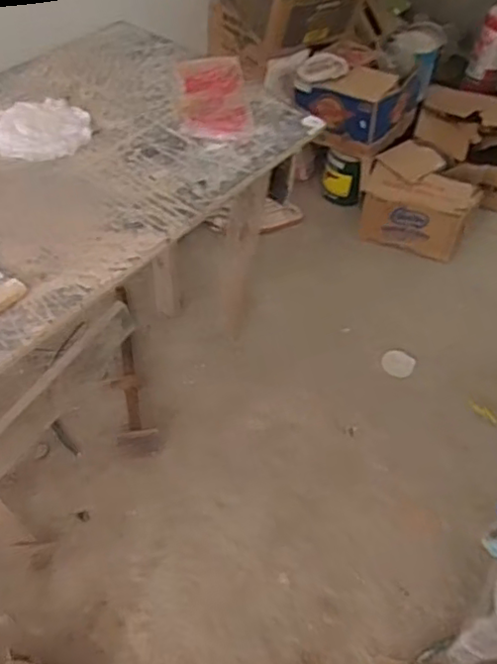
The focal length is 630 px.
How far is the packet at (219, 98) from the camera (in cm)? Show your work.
Opposite edges: (215, 57), (216, 140)
True size: about 16.0 cm
Size in pixels = sqrt((216 - 215)^2 + (140 - 57)^2) = 83 px
Distance = focal length * true size / size in pixels = 630 * 16.0 / 83 = 121.4 cm
